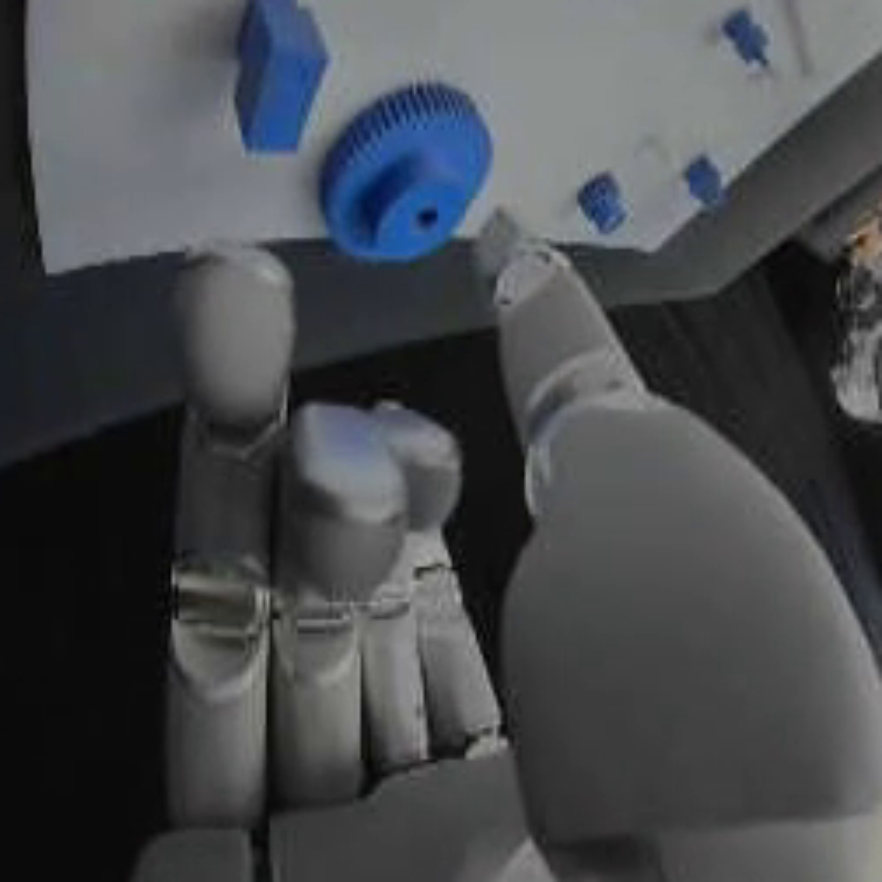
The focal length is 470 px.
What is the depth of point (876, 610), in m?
1.945
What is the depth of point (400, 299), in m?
0.245
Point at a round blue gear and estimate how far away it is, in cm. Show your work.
Position in the image: (400, 180)
Edge pixels: (407, 89), (407, 260)
Size in the image = 260 − 89 = 171 px
Real size ≈ 4.8 cm
Depth = focal length × real size ÷ size in the image = 470 × 4.8 ÷ 171 = 13.2 cm
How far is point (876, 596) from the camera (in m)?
2.017
